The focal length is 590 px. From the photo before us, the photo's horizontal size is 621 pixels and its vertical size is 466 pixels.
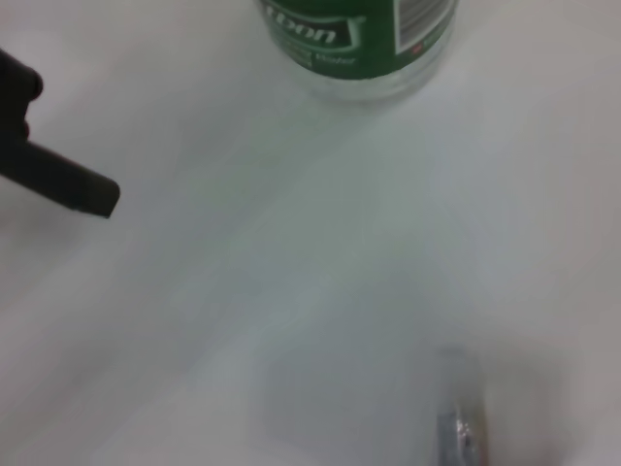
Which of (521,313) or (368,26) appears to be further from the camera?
(521,313)

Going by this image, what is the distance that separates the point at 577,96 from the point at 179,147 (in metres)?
0.132

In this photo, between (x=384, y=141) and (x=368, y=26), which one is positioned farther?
(x=384, y=141)

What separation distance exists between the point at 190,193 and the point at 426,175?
8.0 cm

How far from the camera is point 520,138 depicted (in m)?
0.189

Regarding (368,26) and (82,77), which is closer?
(368,26)

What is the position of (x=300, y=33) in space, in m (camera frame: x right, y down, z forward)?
(-0.004, -0.050, 0.146)

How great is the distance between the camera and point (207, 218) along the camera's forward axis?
0.200 metres

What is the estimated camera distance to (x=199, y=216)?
20.1 cm

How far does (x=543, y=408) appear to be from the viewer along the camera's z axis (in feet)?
0.586

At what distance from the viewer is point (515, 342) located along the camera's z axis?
0.182 meters

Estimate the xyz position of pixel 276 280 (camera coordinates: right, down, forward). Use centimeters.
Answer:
(-1.4, 1.5, 19.4)

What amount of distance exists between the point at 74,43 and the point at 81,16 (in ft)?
0.034

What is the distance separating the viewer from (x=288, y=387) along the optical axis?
0.621 ft

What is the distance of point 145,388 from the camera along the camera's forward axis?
196mm

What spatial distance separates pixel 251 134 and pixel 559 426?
13.4cm

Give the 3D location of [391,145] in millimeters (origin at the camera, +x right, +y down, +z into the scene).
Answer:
(25, -30, 195)

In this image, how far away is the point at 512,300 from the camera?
0.183m

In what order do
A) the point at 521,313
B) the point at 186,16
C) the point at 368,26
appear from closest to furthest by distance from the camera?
the point at 368,26 → the point at 521,313 → the point at 186,16

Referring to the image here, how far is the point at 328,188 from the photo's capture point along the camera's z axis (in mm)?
196

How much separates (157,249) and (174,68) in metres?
0.064

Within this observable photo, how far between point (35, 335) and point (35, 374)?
13 millimetres

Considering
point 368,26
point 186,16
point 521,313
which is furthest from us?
point 186,16
